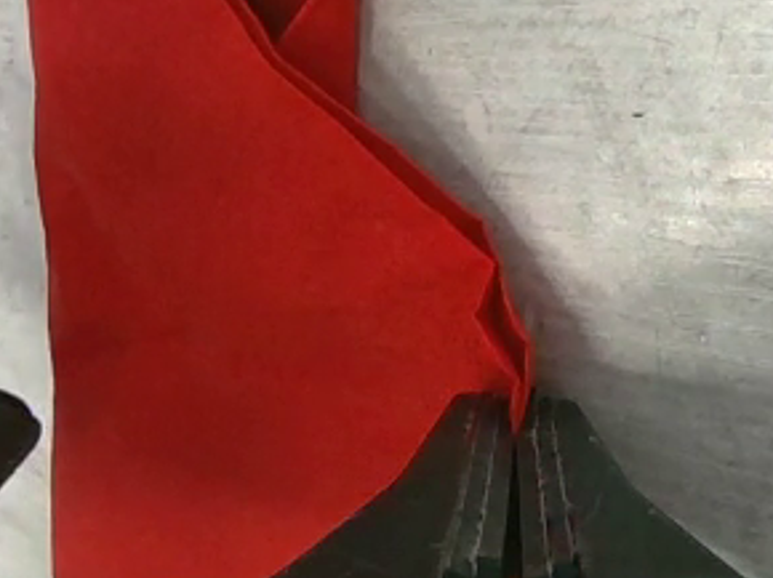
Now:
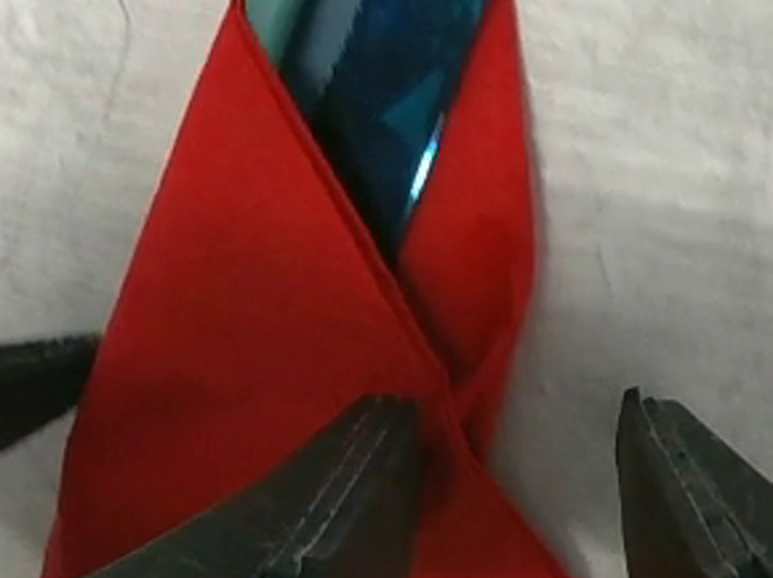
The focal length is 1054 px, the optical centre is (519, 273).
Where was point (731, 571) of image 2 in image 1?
on the gripper
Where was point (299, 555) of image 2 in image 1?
on the gripper
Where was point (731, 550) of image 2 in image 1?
on the gripper
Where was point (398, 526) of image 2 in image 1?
on the gripper
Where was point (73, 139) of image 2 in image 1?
out of view
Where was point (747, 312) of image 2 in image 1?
out of view
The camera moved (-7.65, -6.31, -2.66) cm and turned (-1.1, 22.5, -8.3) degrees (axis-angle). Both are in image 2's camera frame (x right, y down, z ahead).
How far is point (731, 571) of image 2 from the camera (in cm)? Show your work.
Same point in image 1: it moves with the camera, so can't triangulate
Estimated depth ≈ 8.3 cm
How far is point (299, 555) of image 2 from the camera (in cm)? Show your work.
Same point in image 1: it moves with the camera, so can't triangulate
Estimated depth ≈ 8.7 cm
